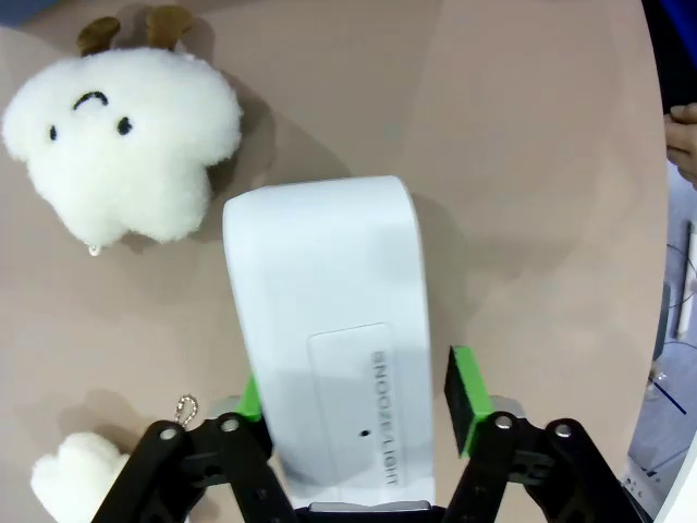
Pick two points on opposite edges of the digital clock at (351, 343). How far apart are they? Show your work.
Real size ~ 4.8 cm
Endpoints: (248, 354), (430, 336)
Size in the image = sqrt((430 - 248)**2 + (354 - 336)**2) = 183 px
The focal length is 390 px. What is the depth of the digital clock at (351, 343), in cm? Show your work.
Distance from the camera = focal length * real size / size in the image = 390 * 4.8 / 183 = 10.2 cm
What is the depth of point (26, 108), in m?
0.104
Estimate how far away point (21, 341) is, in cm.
15.9
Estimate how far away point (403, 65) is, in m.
0.147
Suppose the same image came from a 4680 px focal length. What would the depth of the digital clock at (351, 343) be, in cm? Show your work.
Distance from the camera = focal length * real size / size in the image = 4680 * 4.8 / 183 = 122.8 cm
